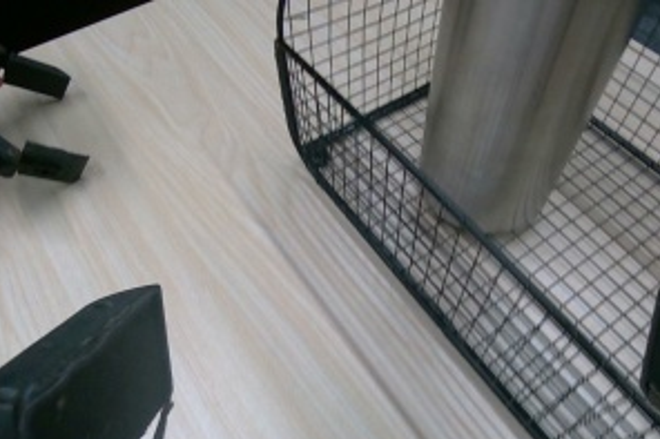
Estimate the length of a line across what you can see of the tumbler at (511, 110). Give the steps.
True span ~ 7.9 cm
Edges: (428, 98), (585, 121)
Span in the image = sqrt((585 - 428)**2 + (121 - 98)**2) = 159 px
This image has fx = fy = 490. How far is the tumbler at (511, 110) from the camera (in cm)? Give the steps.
Distance from the camera = focal length * true span / span in the image = 490 * 7.9 / 159 = 24.3 cm
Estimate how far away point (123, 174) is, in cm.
35.7
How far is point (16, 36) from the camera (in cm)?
98.8
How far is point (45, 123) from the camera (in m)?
0.385
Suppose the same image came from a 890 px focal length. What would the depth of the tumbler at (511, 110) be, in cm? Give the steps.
Distance from the camera = focal length * true span / span in the image = 890 * 7.9 / 159 = 44.2 cm
